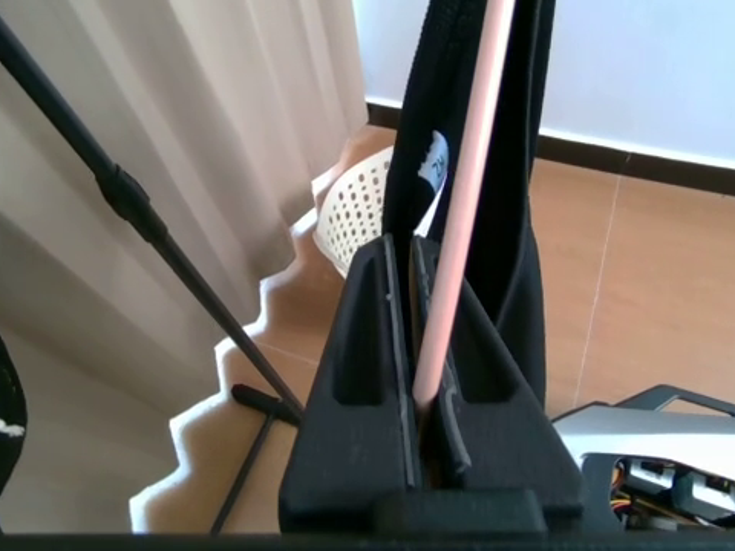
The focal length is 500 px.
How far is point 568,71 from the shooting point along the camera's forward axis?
125.0cm

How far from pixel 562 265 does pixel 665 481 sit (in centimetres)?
58.9

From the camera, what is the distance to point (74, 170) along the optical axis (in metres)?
0.679

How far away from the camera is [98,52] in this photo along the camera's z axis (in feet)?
2.189

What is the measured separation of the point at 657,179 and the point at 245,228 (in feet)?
3.618

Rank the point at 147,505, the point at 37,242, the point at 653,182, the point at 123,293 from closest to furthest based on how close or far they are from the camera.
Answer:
1. the point at 37,242
2. the point at 123,293
3. the point at 147,505
4. the point at 653,182

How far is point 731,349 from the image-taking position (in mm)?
1074

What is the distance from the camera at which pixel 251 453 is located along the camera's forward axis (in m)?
1.111

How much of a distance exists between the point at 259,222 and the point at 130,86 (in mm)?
412

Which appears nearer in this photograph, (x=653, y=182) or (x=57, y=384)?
(x=57, y=384)

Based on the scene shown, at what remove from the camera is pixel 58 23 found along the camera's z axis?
61.4cm

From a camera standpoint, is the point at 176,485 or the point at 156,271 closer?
the point at 156,271

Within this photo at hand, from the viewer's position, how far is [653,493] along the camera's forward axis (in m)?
0.821

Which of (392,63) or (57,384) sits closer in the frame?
(57,384)

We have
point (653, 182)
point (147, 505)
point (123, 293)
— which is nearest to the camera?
point (123, 293)

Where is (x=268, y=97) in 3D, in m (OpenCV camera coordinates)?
(-0.200, -0.361, 0.992)

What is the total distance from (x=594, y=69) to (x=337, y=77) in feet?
2.118

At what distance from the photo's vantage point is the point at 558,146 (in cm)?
140.7

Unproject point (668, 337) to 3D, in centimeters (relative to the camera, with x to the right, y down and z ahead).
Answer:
(68.7, 14.2, 111.8)

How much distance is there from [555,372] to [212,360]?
0.789 metres

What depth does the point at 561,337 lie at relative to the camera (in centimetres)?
116.9

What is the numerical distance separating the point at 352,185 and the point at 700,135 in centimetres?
88.1

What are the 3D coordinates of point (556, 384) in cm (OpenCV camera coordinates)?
(42.8, 24.8, 111.4)
